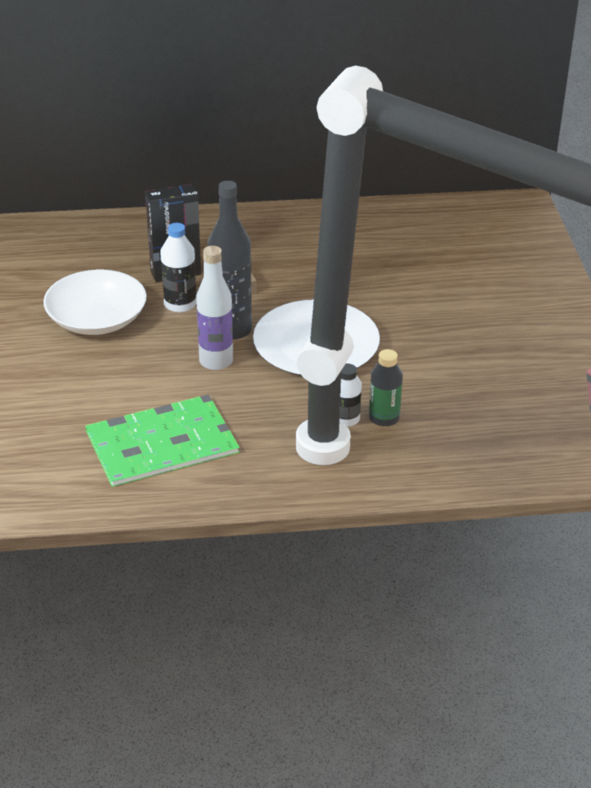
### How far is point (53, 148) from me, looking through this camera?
It's roughly 9.1 ft from the lens.

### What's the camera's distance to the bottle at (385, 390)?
Looks like 7.5 ft.

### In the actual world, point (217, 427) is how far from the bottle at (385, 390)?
Somewhere around 0.9 ft.

